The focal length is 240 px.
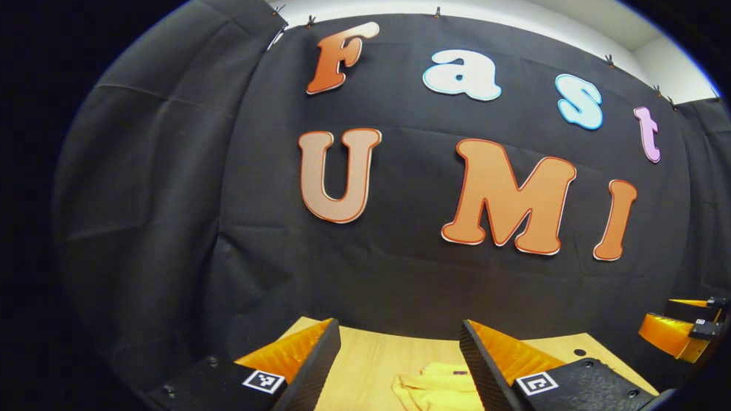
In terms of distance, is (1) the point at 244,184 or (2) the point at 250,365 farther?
(1) the point at 244,184

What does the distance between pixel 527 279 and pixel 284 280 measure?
772 millimetres

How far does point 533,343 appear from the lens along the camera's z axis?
51.4cm

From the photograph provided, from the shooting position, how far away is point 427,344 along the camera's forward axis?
1.986 ft

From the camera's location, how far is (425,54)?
578mm

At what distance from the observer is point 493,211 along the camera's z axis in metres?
0.546

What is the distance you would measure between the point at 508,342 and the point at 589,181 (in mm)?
693

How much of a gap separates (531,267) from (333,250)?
0.596 metres

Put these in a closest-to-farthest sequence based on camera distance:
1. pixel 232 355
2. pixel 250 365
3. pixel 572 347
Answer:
pixel 250 365, pixel 572 347, pixel 232 355

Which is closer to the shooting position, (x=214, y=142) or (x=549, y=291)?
(x=549, y=291)

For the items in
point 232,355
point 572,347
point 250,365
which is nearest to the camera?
point 250,365

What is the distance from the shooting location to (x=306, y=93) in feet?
2.414

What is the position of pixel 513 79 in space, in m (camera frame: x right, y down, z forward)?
(0.402, -0.436, 0.492)

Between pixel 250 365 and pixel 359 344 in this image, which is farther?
pixel 359 344

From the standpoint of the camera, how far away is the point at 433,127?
0.597 m

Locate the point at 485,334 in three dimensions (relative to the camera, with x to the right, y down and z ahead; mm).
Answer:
(65, 82, 101)

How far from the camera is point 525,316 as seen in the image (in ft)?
1.769

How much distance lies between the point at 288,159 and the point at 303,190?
5.19 inches

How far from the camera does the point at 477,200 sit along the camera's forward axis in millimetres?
555

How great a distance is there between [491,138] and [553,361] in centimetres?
62.0

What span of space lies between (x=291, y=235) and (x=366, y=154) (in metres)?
0.368

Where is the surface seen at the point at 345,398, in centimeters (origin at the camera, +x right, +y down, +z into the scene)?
(-7.2, 47.5, 35.2)

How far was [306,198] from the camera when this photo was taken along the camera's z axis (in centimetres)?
71.9
